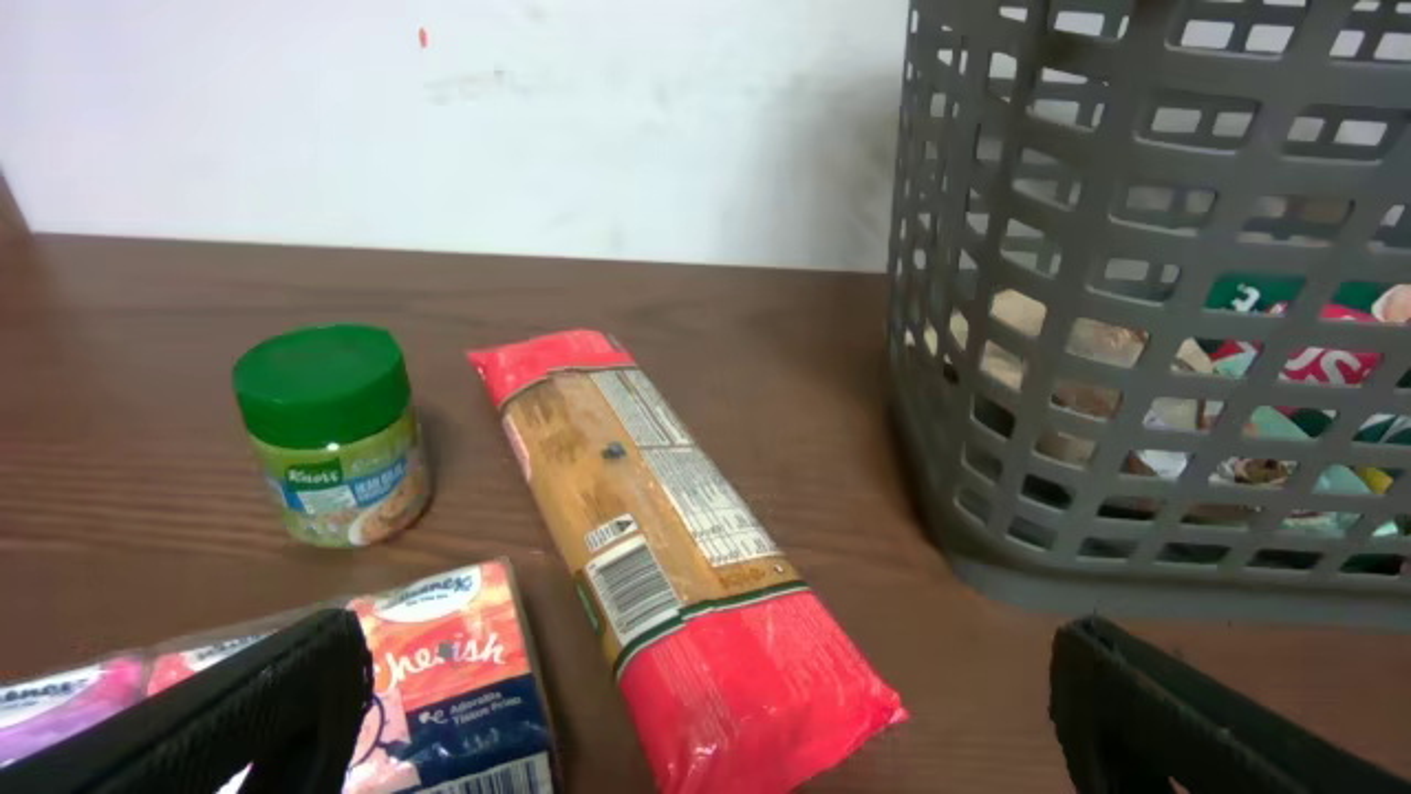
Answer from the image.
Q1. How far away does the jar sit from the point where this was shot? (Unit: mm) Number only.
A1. 290

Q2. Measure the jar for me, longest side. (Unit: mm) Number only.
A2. 98

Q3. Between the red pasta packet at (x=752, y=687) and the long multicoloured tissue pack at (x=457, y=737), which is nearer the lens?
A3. long multicoloured tissue pack

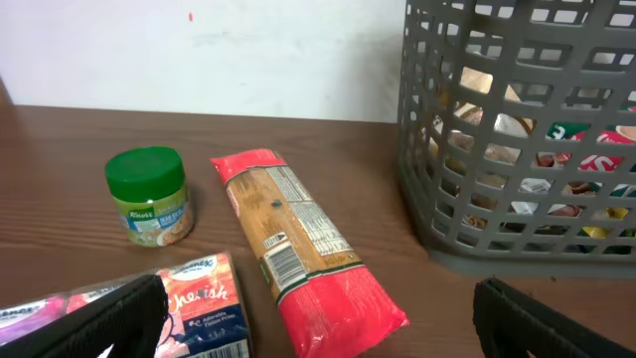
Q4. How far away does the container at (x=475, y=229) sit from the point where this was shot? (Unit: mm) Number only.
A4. 276

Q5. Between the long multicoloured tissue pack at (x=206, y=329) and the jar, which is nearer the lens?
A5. long multicoloured tissue pack

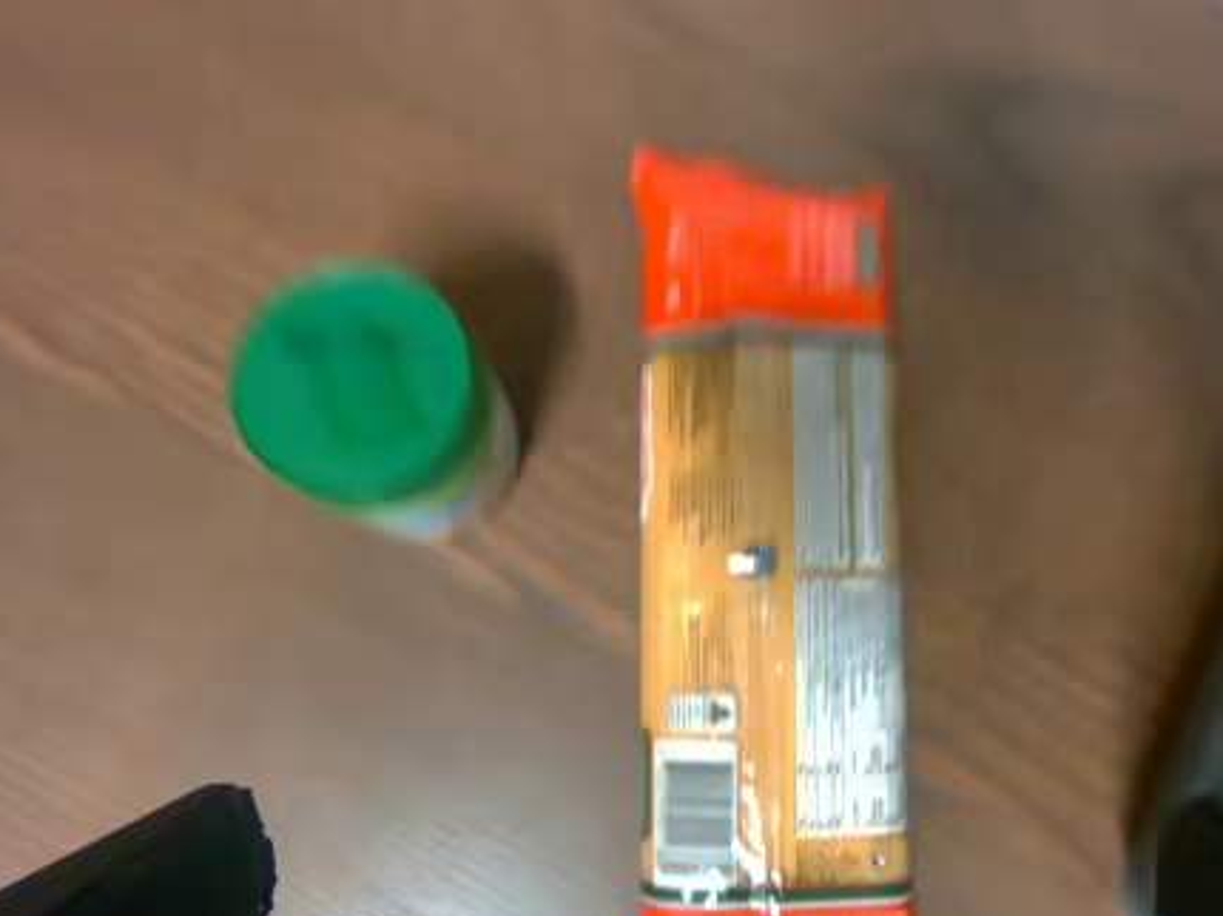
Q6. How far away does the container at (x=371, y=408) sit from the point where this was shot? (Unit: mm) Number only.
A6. 249

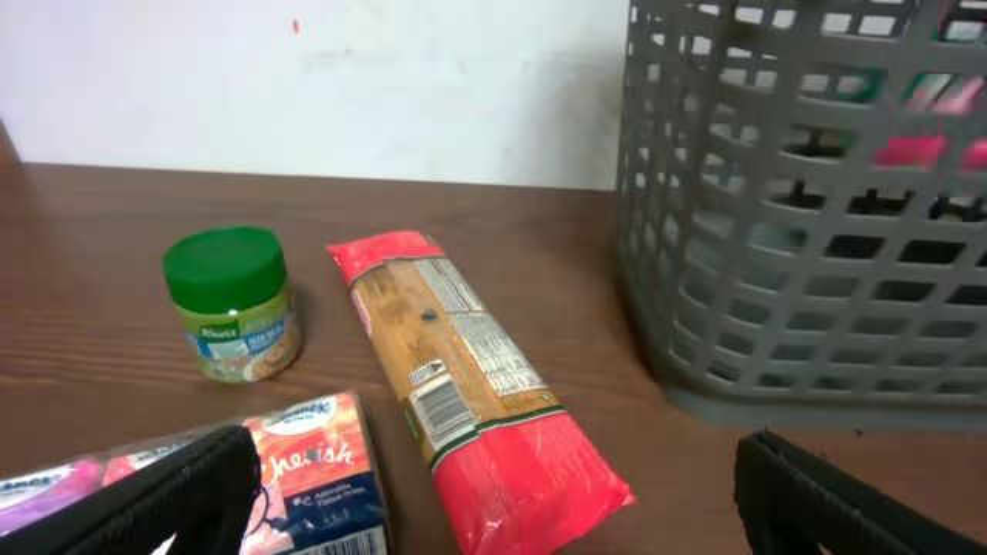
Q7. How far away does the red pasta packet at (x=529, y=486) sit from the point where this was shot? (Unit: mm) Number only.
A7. 239

